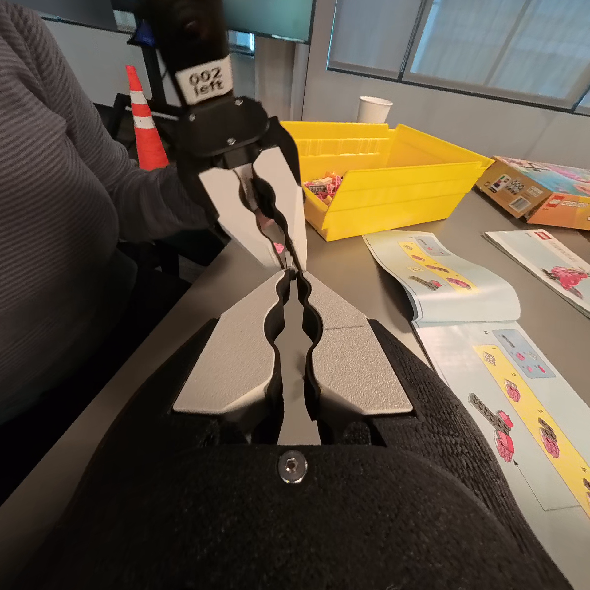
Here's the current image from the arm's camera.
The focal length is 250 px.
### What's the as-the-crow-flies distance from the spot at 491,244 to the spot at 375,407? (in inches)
Between the spot at 491,244 and the spot at 375,407, the distance is 18.3 in.

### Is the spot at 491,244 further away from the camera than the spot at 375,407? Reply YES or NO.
YES.

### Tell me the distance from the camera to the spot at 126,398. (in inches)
The spot at 126,398 lies at roughly 7.1 in from the camera.

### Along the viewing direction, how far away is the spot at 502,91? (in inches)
The estimated depth of the spot at 502,91 from the camera is 88.4 in.

